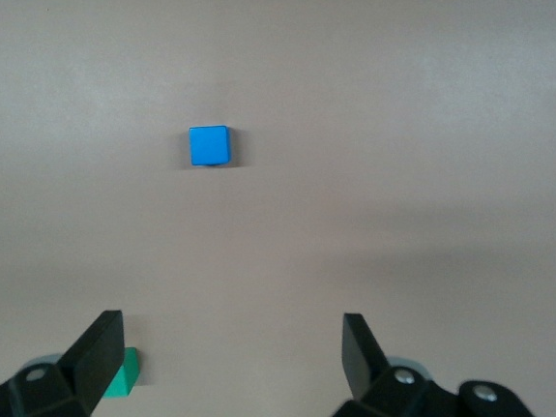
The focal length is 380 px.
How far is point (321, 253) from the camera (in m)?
0.56
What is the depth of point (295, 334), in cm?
57.3
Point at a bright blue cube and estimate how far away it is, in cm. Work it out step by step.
Pixel: (211, 150)
Opposite edges: (208, 126), (211, 164)
Span in pixels = √((211 − 208)² + (164 − 126)²) = 38 px
True span ≈ 5.0 cm
Depth = focal length × true span ÷ span in pixels = 380 × 5.0 ÷ 38 = 50.0 cm
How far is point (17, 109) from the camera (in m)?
0.53
